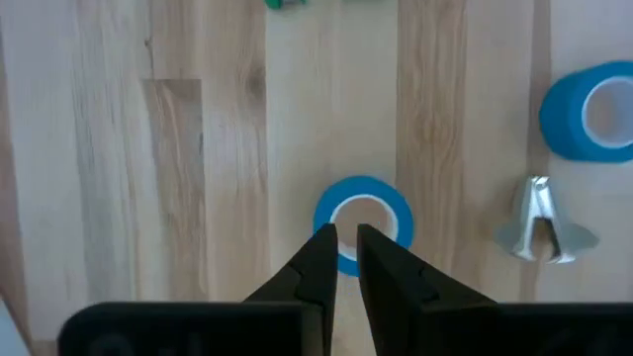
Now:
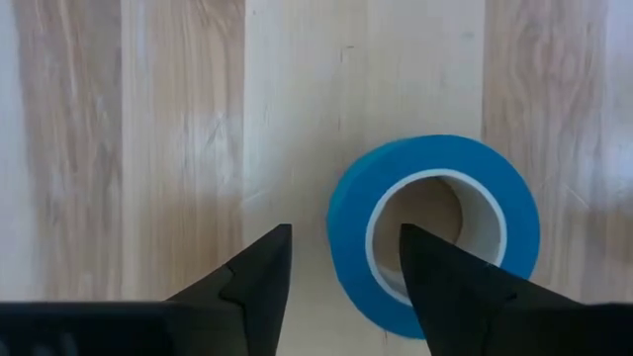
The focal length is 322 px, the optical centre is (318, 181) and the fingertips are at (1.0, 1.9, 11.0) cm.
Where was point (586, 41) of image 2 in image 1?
[453, 119]
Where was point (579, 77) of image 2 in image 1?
[449, 140]
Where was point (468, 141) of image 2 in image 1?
[382, 183]
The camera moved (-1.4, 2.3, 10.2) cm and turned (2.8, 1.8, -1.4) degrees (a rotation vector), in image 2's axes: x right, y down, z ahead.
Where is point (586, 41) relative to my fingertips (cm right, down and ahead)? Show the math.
In image 1: (453, 119)
Lens distortion: small
Without the rotation = (453, 119) rotated by (-2.8, -1.8, 1.4) degrees = (442, 139)
Disparity in x = 442 - 586 = -144 px
Pixels from centre = 442 - 318 = 124 px
Depth = (focal length × move right - pixels from centre × move ahead) / disparity = (322 × (-1.4) - 124 × 10.2) / (-144) = (-450.8 - 1264.8) / (-144) = -1715.6 / (-144) = 11.9 cm
Right of the camera ≈ 10.0 cm
Down from the camera ≈ -5.3 cm
Offset = (right, down, depth) - fingertips = (10.0, -5.3, 11.9) - (1.0, 1.9, 11.0) = (9.0, -7.2, 0.9) cm
If I closed now, would that point be between the fingertips? no
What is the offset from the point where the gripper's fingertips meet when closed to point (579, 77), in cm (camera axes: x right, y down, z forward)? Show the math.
In image 1: (449, 140)
Lens distortion: small
Without the rotation = (449, 140) rotated by (-2.8, -1.8, 1.4) degrees = (438, 159)
Disparity in x = 438 - 579 = -141 px
Pixels from centre = 438 - 318 = 120 px
Depth = (focal length × move right - pixels from centre × move ahead) / disparity = (322 × (-1.4) - 120 × 10.2) / (-141) = (-450.8 - 1224) / (-141) = -1674.8 / (-141) = 11.9 cm
Right of the camera ≈ 9.8 cm
Down from the camera ≈ -3.9 cm
Offset = (right, down, depth) - fingertips = (9.8, -3.9, 11.9) - (1.0, 1.9, 11.0) = (8.8, -5.8, 0.9) cm
If I closed now, would that point be between the fingertips? no
